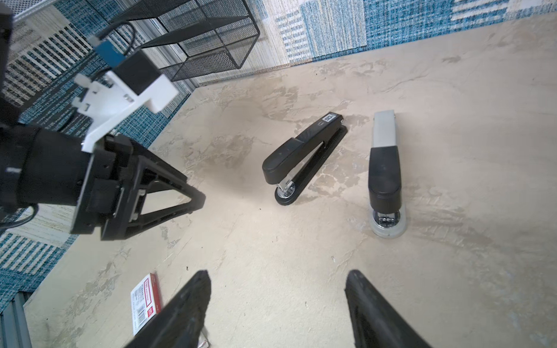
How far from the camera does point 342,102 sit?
360 millimetres

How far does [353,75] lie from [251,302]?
395mm

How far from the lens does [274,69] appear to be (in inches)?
21.87

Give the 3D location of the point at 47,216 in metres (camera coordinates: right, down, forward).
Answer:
(-0.604, 0.104, 0.524)

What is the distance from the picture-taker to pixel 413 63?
1.106 ft

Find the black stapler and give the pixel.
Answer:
[304,160]

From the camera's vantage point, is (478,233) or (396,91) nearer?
(478,233)

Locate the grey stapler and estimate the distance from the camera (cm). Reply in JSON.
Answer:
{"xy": [384, 173], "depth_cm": 19.0}

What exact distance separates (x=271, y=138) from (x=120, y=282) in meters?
0.364

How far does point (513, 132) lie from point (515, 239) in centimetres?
11.7

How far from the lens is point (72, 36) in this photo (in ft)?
1.708

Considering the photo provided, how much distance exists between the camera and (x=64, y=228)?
551 mm

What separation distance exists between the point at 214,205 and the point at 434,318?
318 millimetres

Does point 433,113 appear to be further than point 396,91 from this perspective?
No

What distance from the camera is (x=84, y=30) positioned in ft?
1.767

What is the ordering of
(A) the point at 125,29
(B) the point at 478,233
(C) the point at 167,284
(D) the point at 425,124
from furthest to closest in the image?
(A) the point at 125,29 → (C) the point at 167,284 → (D) the point at 425,124 → (B) the point at 478,233

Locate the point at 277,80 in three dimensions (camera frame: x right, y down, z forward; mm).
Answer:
(-3, -222, 506)

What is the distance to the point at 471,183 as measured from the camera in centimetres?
21.2

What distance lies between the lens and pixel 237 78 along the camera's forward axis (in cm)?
62.2
